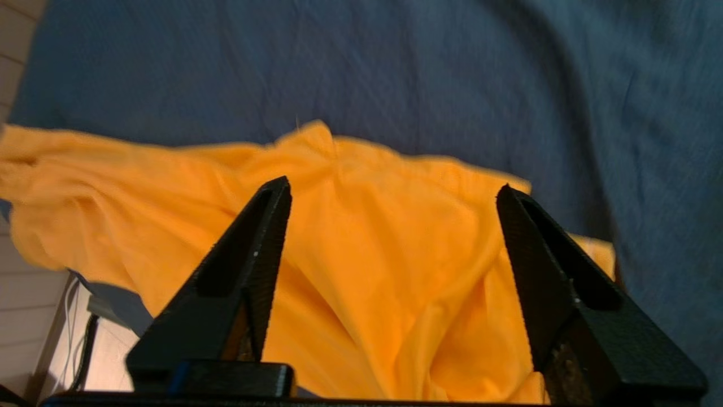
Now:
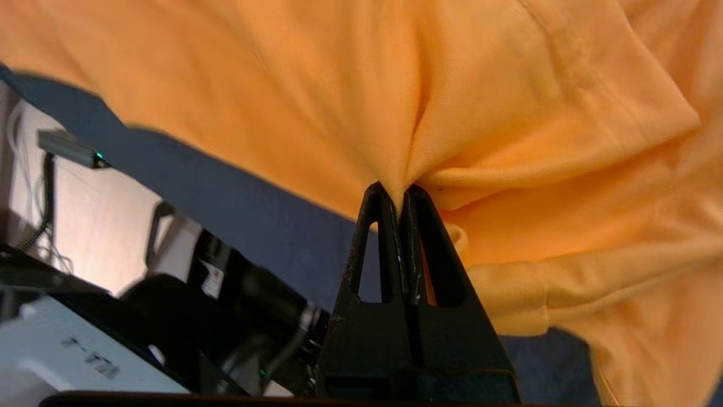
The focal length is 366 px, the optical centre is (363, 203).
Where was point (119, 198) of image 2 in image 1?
hidden
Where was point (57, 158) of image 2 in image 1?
[100, 319]
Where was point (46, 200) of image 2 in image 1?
[82, 361]
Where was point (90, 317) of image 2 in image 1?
out of view
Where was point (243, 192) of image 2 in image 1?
hidden
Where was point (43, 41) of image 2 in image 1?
[111, 261]
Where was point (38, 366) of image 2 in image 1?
out of view
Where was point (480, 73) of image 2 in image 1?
[361, 293]
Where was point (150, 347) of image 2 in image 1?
out of view
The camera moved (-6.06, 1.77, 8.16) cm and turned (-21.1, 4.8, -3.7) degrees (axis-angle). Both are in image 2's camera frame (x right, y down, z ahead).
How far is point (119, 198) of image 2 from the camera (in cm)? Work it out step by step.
Same point in image 1: hidden, so can't triangulate
Depth ≈ 106.9 cm
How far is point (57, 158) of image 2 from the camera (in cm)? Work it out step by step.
Same point in image 1: (100, 319)
Lens distortion: small
Without the rotation = (100, 319) rotated by (21.1, -4.8, 3.7) degrees = (59, 165)
Parallax in y = 165 - 158 = 7 px, too small to triangulate
Depth ≈ 114.8 cm
